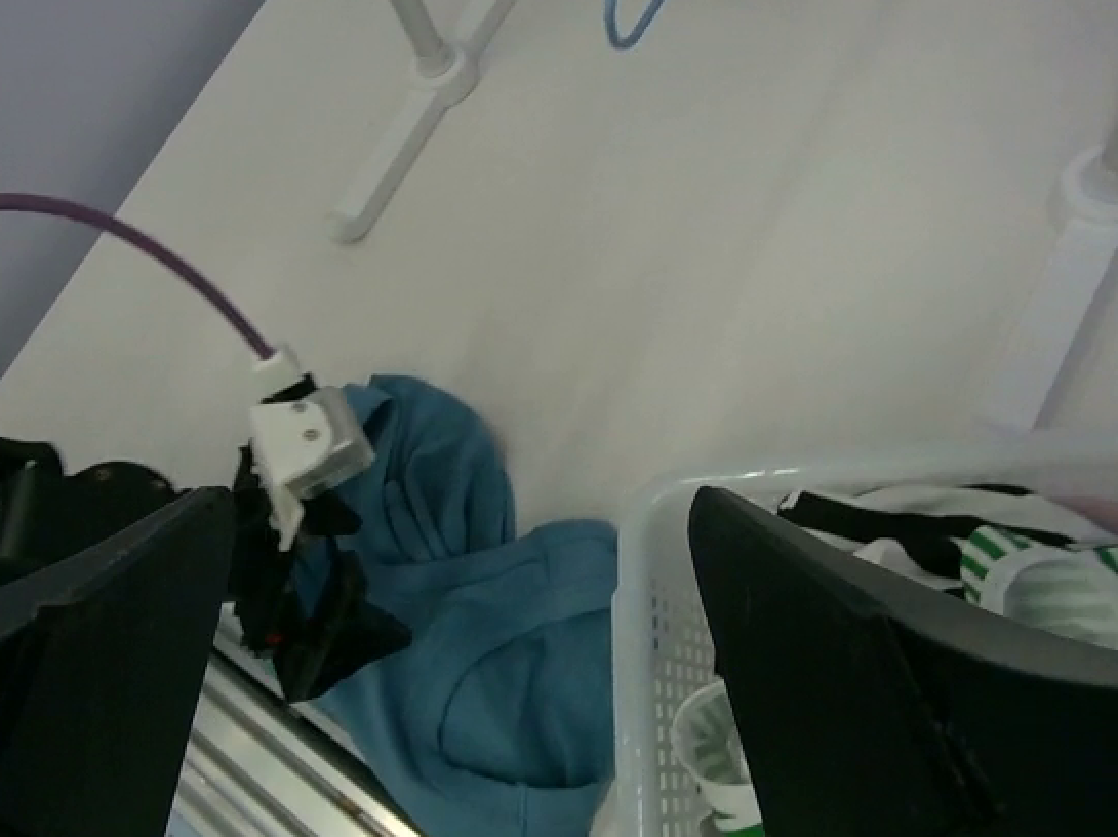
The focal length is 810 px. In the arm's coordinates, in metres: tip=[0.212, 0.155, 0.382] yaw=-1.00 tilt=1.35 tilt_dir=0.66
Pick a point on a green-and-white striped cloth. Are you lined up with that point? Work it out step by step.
Green-and-white striped cloth: at (704, 741)
Where the gripper would land if it went straight down: (689, 685)
Gap right in the image ≈ 0.010 m
Gap up in the image ≈ -0.029 m
Image right, in the arm's axes = (cos(yaw), sin(yaw)) = (cos(-1.00), sin(-1.00)) = (0.540, -0.841)
Image up, in the arm's axes = (-sin(yaw), cos(yaw)) = (0.841, 0.540)
Move = gap right × image right + gap up × image up = 0.010 × (0.540, -0.841) + (-0.029) × (0.841, 0.540) = (-0.019, -0.024) m
New position = tip + move = (0.212, 0.155) + (-0.019, -0.024) = (0.193, 0.131) m
Distance to move = √((-0.019)² + (-0.024)²) = 0.031 m
Lined up (within 0.02 m)? 0.031 ≥ 0.02, so no
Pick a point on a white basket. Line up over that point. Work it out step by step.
White basket: at (659, 628)
Where the gripper would land if it went straight down: (689, 685)
Gap right in the image ≈ -0.009 m
Gap up in the image ≈ 0.025 m
Image right, in the arm's axes = (cos(yaw), sin(yaw)) = (cos(-1.00), sin(-1.00)) = (0.540, -0.841)
Image up, in the arm's axes = (-sin(yaw), cos(yaw)) = (0.841, 0.540)
Move = gap right × image right + gap up × image up = -0.009 × (0.540, -0.841) + 0.025 × (0.841, 0.540) = (0.016, 0.021) m
New position = tip + move = (0.212, 0.155) + (0.016, 0.021) = (0.228, 0.176) m
Distance to move = √(0.016² + 0.021²) = 0.026 m
Lined up already (within 0.02 m)? 0.026 ≥ 0.02, so no
